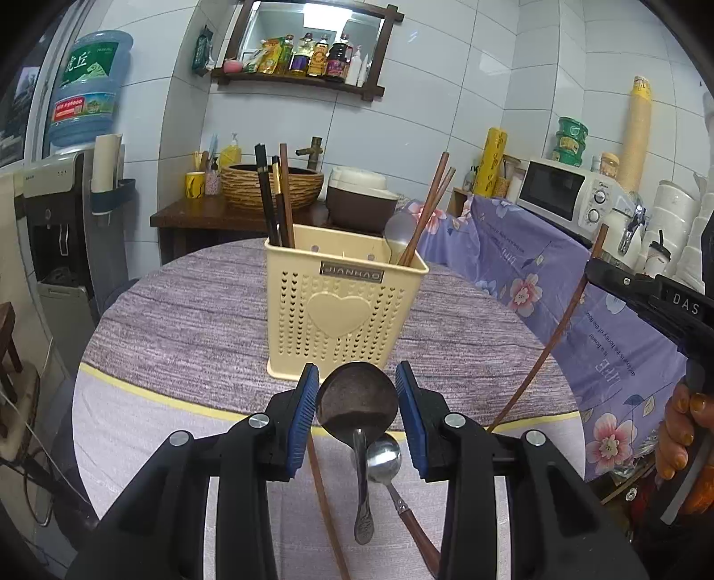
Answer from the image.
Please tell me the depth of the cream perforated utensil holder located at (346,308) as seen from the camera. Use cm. 24.4 cm
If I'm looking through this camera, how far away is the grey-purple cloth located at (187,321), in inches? 12.8 in
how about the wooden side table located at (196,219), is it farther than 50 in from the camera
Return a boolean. false
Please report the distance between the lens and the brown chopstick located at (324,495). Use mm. 183 mm
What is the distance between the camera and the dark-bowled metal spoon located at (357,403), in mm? 110 mm
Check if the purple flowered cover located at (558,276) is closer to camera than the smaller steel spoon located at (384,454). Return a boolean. false
